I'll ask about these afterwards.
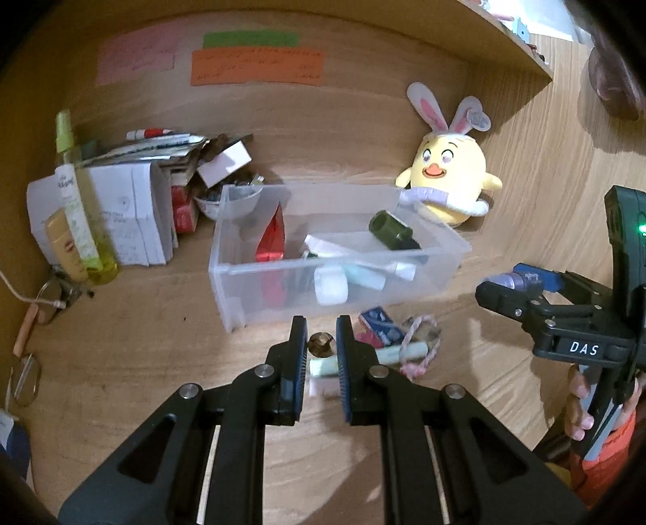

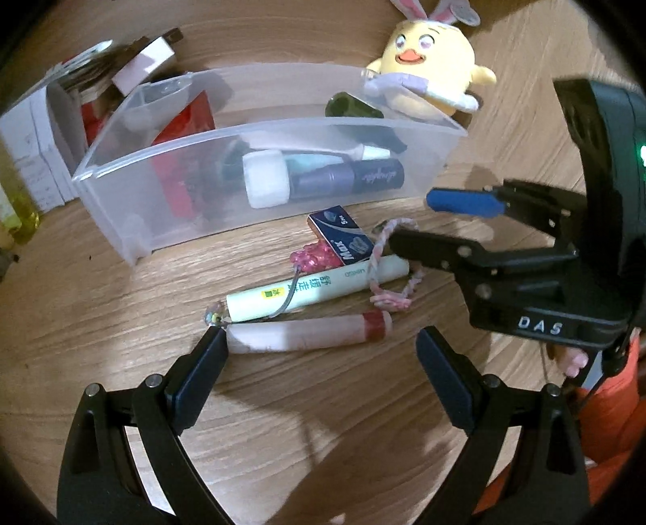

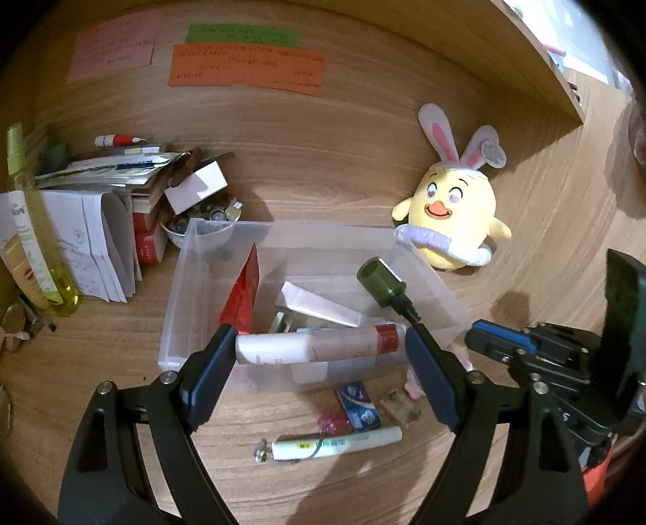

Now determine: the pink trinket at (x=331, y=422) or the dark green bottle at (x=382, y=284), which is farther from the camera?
It would be the dark green bottle.

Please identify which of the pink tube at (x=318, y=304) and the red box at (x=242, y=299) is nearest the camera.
The red box, I think.

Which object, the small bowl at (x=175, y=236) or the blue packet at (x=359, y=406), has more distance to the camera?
The more distant is the small bowl.

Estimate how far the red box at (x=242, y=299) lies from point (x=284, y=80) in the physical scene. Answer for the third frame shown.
About 27.6 cm apart.

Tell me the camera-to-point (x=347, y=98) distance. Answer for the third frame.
The depth is 29.9 cm.

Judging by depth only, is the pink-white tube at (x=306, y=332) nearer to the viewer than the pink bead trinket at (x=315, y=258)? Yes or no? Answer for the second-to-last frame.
yes

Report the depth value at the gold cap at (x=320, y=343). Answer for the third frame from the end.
The camera is 11.8 cm from the gold cap at (x=320, y=343).

